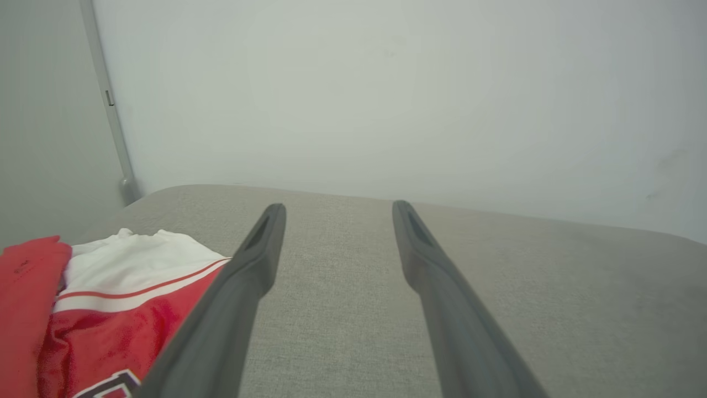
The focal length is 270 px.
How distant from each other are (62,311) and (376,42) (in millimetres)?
624

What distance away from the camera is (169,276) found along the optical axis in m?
0.255

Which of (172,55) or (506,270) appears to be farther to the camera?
(172,55)

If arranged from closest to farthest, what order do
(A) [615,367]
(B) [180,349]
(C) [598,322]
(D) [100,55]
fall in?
1. (B) [180,349]
2. (A) [615,367]
3. (C) [598,322]
4. (D) [100,55]

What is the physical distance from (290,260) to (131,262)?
155mm

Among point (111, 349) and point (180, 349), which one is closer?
point (180, 349)

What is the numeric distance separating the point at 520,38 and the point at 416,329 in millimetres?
623

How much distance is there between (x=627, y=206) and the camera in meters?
0.696

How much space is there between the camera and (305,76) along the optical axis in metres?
0.614

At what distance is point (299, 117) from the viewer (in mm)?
652

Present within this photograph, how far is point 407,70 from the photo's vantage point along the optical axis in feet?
1.959

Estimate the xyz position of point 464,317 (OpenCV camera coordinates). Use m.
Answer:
(0.025, 0.028, 0.060)

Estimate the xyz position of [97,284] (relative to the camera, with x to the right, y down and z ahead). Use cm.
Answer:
(-21.3, 7.9, 21.8)

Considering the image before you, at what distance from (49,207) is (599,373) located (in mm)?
901

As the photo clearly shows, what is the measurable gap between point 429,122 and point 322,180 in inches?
11.94

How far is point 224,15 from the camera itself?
0.572m

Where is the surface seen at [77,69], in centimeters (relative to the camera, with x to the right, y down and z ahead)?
(-59.2, -26.1, 55.2)

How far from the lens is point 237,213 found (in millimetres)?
406

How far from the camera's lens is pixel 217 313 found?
0.063 m

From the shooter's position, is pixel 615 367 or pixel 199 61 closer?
pixel 615 367

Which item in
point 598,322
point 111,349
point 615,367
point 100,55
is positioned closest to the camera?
point 111,349

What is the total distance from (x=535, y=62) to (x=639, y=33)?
22.9cm

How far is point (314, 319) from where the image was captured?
25.0 cm
